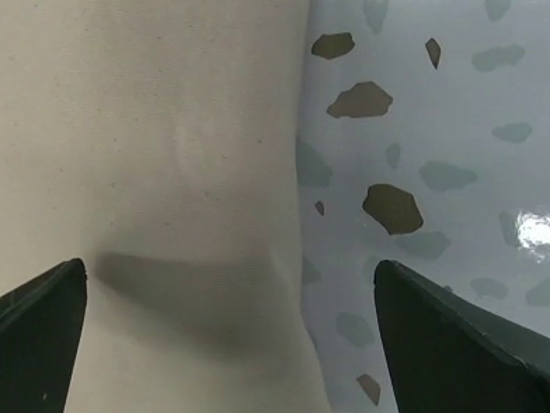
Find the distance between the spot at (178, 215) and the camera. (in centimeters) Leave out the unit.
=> 14.0
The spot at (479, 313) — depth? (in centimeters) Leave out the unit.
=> 10.7
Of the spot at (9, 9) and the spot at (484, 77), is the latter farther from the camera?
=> yes
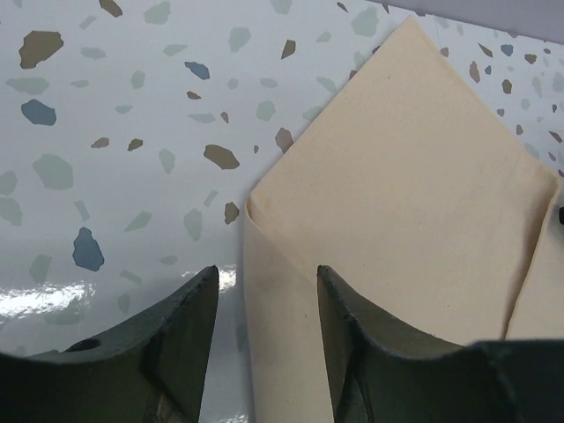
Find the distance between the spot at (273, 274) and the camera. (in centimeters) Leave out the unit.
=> 19.5
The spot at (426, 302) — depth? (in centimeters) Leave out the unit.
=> 22.9
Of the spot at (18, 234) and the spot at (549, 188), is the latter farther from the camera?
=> yes
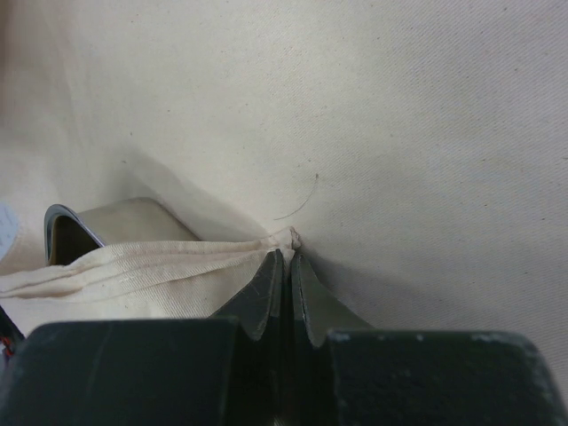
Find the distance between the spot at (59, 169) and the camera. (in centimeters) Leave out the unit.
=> 24.6
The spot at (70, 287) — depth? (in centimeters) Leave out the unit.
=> 16.1
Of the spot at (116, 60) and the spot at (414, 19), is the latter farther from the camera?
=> no
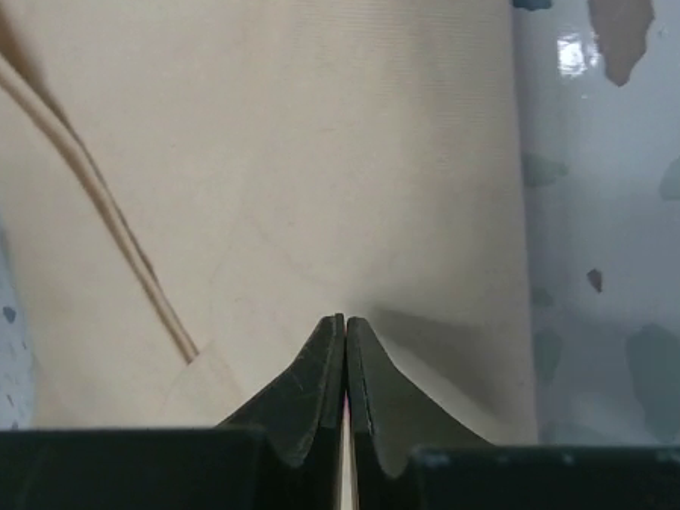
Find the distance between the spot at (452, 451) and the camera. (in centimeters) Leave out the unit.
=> 3.3
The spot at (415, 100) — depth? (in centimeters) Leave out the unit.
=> 14.5
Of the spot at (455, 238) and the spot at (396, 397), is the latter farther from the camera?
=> no
